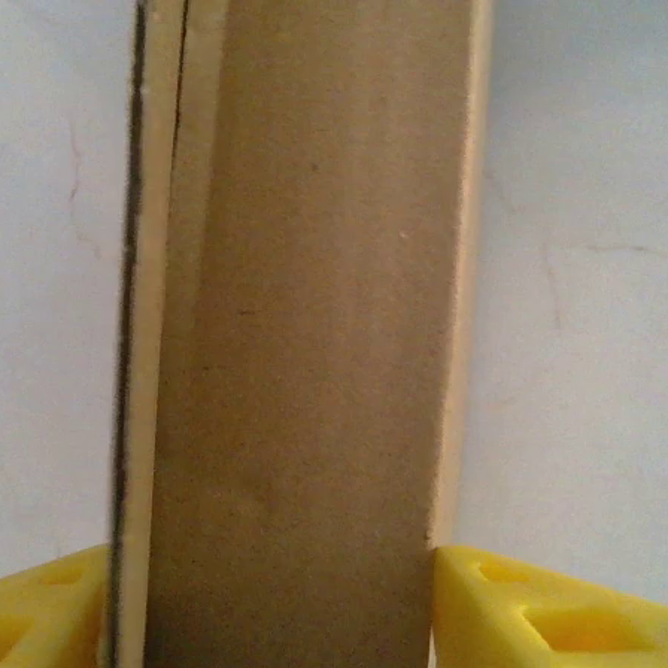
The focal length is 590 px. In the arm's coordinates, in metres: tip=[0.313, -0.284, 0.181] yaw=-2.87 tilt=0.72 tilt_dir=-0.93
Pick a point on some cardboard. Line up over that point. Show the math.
Cardboard: pixel (327, 142)
Where the gripper would land: (283, 575)
Error right in the image ≈ 0.014 m
Error up in the image ≈ 0.065 m
Image right, in the arm's axes = (cos(yaw), sin(yaw)) = (cos(-2.87), sin(-2.87)) = (-0.963, -0.268)
Image up, in the arm's axes = (-sin(yaw), cos(yaw)) = (0.268, -0.963)
Move = error right × image right + error up × image up = 0.014 × (-0.963, -0.268) + 0.065 × (0.268, -0.963) = (0.004, -0.066) m
Goal = tip + move = (0.313, -0.284) + (0.004, -0.066) = (0.317, -0.350) m
Distance to move = √(0.004² + (-0.066)²) = 0.066 m
Already lined up (within 0.02 m)? 0.066 ≥ 0.02, so no
